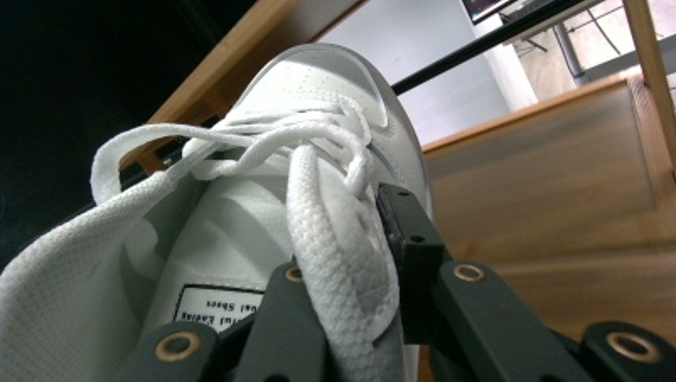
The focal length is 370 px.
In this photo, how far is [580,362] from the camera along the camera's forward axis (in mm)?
59

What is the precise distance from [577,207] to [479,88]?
1.683 metres

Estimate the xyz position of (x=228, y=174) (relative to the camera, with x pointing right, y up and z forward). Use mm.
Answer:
(-42, 6, 140)

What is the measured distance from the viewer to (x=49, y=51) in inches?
47.56

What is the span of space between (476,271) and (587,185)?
19.4 cm

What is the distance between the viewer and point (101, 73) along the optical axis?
4.267 feet

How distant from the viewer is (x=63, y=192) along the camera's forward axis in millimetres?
1132

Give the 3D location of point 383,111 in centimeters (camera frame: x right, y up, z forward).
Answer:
(2.1, 3.7, 17.3)

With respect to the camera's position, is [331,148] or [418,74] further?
[418,74]

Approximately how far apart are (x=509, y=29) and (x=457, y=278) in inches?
45.45

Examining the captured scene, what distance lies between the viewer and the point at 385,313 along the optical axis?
6.8 cm

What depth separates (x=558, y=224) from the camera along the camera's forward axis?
8.29 inches

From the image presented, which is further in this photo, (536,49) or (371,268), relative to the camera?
(536,49)

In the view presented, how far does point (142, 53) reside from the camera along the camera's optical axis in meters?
1.415

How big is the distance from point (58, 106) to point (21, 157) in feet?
0.668

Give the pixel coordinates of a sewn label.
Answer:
(219, 303)

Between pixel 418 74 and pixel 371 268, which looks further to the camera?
pixel 418 74

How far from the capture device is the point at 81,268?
85 millimetres
